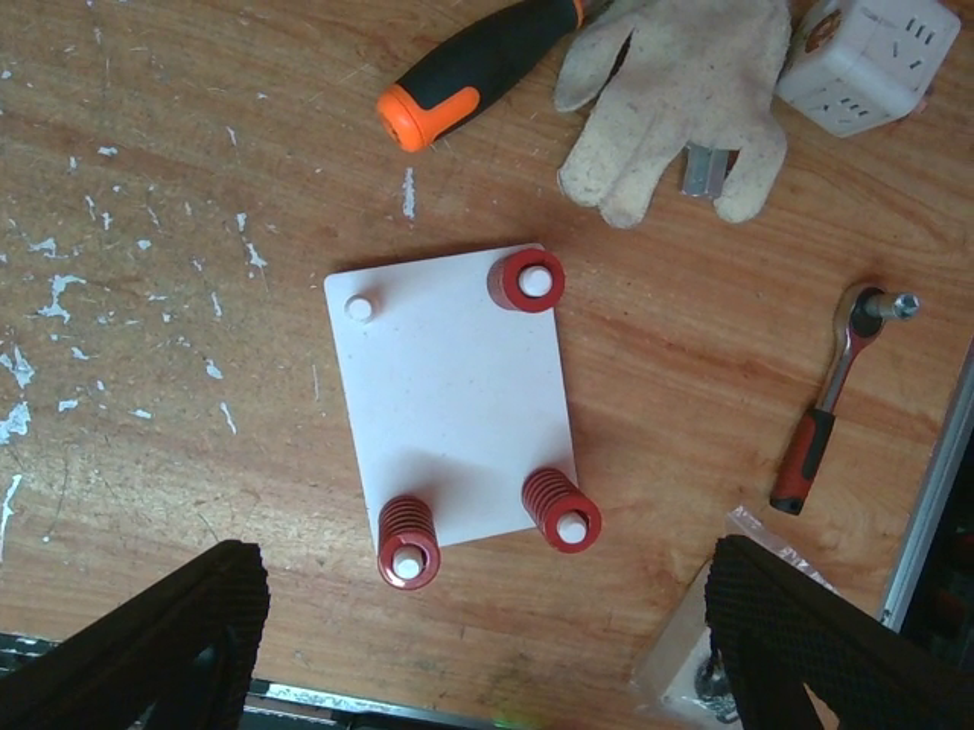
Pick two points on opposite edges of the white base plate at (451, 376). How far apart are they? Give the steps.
Real span ~ 15.8 cm
Edges: (430, 260), (484, 536)
Span in the image = sqrt((484 - 430)**2 + (536 - 260)**2) = 281 px
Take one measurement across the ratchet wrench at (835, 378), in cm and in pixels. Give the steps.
Real span ~ 13.0 cm
Edges: (776, 480), (886, 292)
Span in the image = sqrt((886 - 776)**2 + (480 - 292)**2) = 218 px
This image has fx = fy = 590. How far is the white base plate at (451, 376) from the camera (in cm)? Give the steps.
Distance from the camera = focal length * real span / span in the image = 590 * 15.8 / 281 = 33.2 cm
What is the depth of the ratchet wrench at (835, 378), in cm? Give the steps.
Distance from the camera = focal length * real span / span in the image = 590 * 13.0 / 218 = 35.2 cm
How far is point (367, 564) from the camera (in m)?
0.345
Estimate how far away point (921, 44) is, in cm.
29.6
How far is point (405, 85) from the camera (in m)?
0.285
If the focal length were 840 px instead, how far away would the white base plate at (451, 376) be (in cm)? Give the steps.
Distance from the camera = focal length * real span / span in the image = 840 * 15.8 / 281 = 47.2 cm
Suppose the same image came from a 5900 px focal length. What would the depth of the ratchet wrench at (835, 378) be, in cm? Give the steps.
Distance from the camera = focal length * real span / span in the image = 5900 * 13.0 / 218 = 351.8 cm
